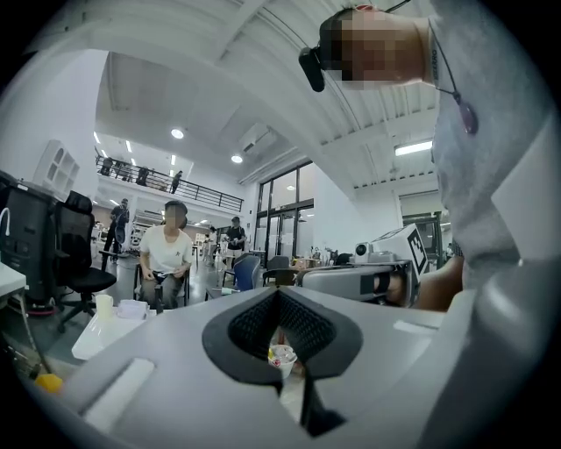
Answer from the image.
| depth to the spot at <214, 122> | 4112 mm. |
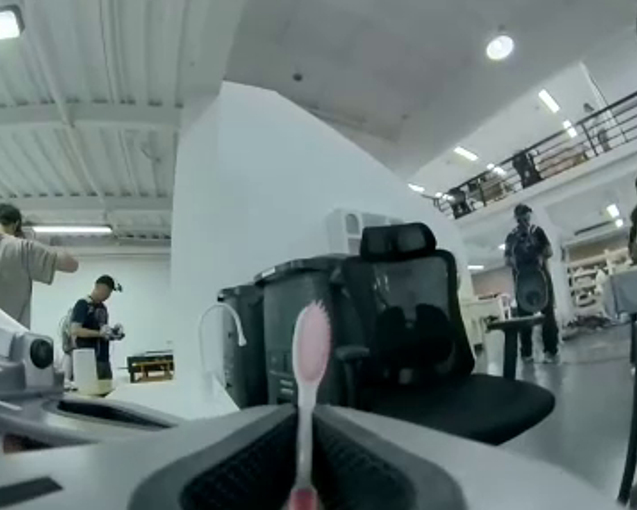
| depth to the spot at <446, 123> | 5786 mm. |
